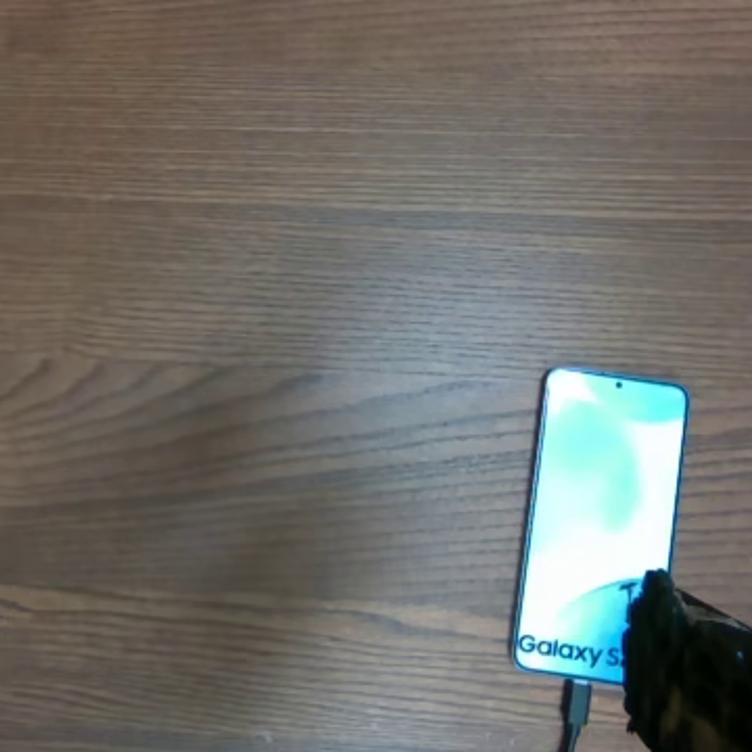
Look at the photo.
Prompt: Is the gripper more to the left than the phone at <604, 521> is?
Response: Yes

Prompt: Along the approach axis, how far is the phone at <604, 521> ahead of the jaws (cm)? No need to be exact. Digits only.
Response: 21

